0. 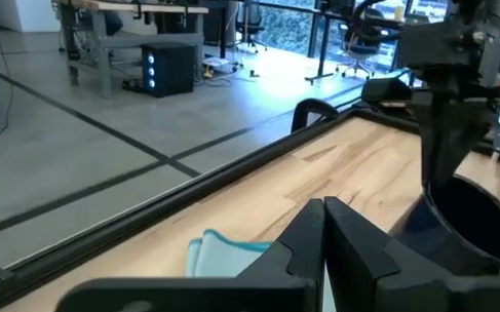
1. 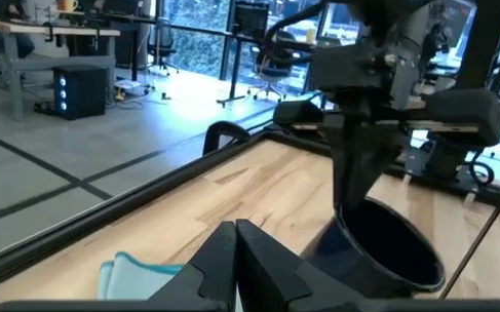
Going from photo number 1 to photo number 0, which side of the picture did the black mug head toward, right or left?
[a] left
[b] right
[b] right
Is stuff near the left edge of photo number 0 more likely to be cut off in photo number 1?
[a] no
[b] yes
[b] yes
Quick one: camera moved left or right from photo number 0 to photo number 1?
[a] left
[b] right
[b] right
